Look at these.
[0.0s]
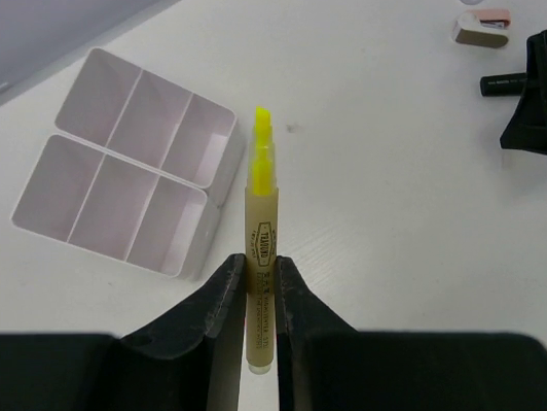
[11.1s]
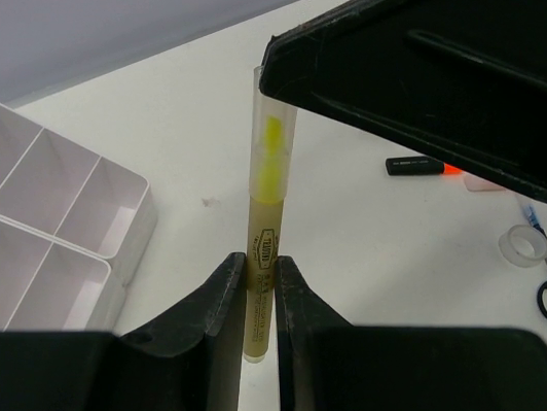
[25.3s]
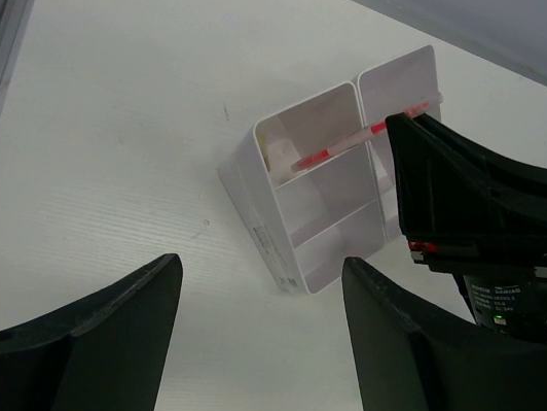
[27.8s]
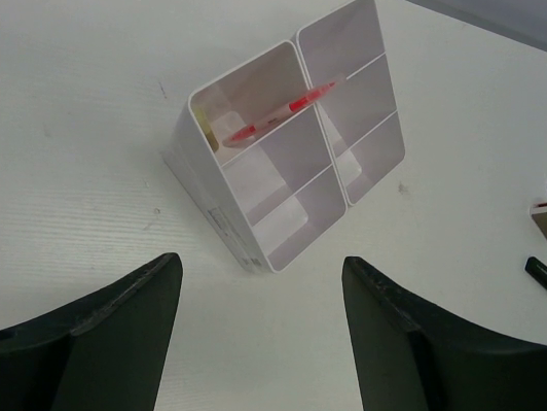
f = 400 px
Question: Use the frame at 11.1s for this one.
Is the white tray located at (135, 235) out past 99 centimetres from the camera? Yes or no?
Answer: no

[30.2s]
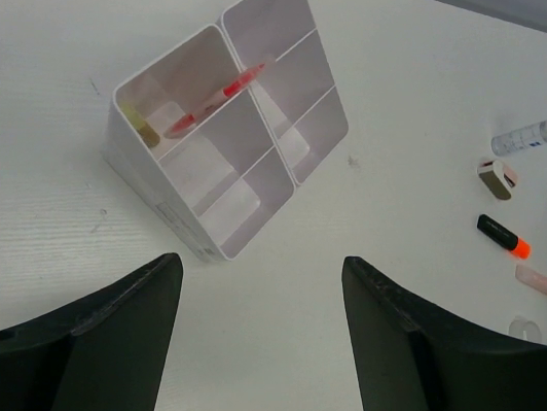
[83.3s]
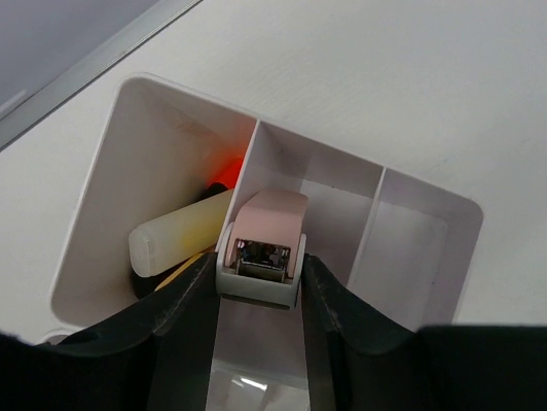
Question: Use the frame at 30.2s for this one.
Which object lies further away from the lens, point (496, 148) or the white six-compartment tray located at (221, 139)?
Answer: Point (496, 148) is farther.

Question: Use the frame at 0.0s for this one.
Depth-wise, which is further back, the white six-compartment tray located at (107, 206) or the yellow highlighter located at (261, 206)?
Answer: Farther: the white six-compartment tray

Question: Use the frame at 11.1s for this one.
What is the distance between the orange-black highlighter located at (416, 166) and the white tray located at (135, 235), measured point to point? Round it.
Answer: Looks like 35 centimetres.

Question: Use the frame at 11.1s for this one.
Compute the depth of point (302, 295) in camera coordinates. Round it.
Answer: Roughly 10 centimetres from the viewpoint.

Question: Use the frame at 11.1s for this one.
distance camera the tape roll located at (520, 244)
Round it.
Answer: It's about 48 centimetres away.

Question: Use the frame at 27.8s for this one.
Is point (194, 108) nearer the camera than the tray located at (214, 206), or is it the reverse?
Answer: Going with point (194, 108).

